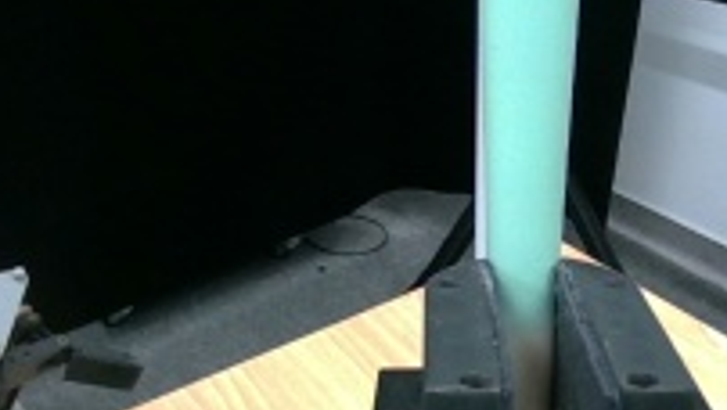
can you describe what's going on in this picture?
a pale green, pole-like object stands upright between two dark gripper fingers, in front of a light wooden surface. behind it there's a grey floor with a loop of cable on it, a large black area and a pale wall on the right.
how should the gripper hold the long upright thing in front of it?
squeeze gently from both sides
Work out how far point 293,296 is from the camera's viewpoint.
1.74 metres.
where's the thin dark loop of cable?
it's lying on the grey floor, beyond the wooden surface and next to the big black area.
